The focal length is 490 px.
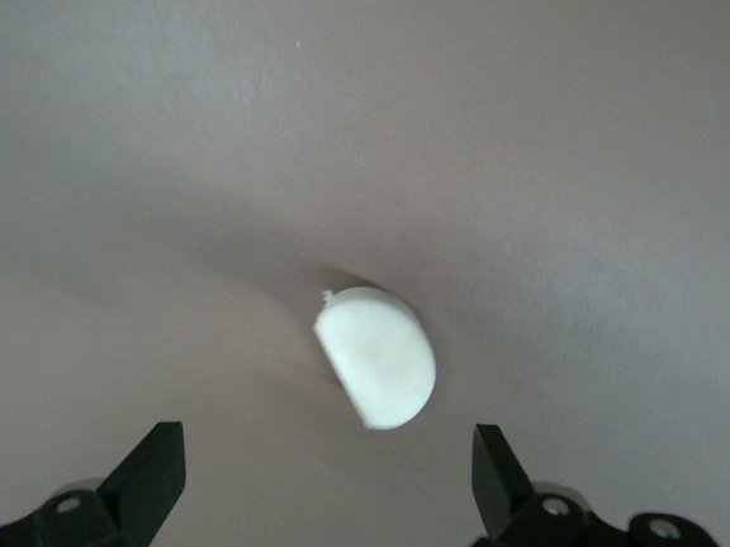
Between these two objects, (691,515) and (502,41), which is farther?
(691,515)

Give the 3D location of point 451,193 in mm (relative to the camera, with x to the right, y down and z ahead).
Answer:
(42, -39, 236)

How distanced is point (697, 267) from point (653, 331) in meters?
0.04

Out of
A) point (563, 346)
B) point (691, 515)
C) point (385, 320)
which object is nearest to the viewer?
point (385, 320)

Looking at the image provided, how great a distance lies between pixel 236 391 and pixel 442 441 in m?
0.11

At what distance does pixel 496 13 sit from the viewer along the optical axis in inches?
8.67

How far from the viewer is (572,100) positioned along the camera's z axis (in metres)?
0.23

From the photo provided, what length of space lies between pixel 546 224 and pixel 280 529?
21.5cm

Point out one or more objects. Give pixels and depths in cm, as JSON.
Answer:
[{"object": "bun", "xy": [377, 357], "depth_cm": 22.3}]

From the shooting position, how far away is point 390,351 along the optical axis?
223 mm

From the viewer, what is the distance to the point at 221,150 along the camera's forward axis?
0.23 m

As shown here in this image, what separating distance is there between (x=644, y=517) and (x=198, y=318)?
0.20m

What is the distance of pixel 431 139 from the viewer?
0.756 ft

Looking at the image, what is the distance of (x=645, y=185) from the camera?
238mm

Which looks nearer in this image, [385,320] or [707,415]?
[385,320]

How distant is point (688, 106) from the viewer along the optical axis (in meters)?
0.23

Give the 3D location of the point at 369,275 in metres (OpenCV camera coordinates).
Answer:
(0.002, 0.001, 0.243)

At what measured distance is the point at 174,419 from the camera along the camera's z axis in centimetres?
25.4
